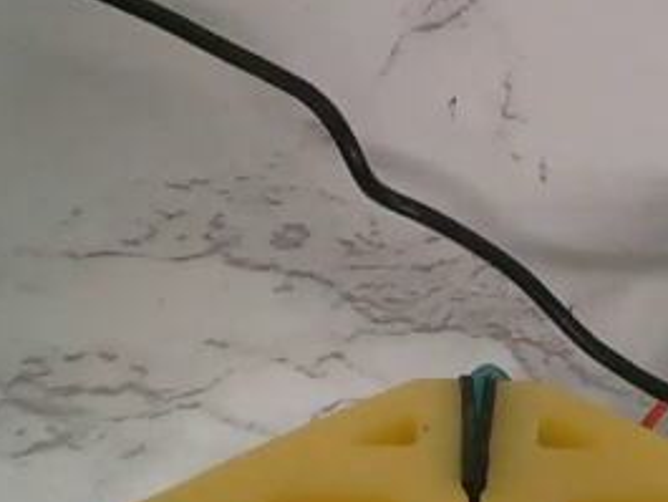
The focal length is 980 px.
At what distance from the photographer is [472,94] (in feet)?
0.51

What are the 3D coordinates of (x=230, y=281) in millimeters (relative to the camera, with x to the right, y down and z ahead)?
(-15, 4, 148)

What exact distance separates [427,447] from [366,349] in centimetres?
7.6

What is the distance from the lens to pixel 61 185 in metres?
0.14

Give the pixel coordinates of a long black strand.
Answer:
(147,13)

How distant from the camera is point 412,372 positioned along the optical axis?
0.518 feet

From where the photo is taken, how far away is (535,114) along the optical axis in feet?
0.52

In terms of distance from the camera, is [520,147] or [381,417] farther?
[520,147]

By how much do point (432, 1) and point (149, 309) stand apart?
6.3 cm

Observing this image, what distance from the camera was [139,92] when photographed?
5.59 inches

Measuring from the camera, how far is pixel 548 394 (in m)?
0.09

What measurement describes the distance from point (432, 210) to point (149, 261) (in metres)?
0.04

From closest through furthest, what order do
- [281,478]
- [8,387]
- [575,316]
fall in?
[281,478] → [8,387] → [575,316]

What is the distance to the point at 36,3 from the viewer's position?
0.14 m

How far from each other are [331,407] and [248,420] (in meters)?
0.01

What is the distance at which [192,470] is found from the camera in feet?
0.49

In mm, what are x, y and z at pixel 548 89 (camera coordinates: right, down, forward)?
(36, -27, 160)

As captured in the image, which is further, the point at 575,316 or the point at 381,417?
the point at 575,316
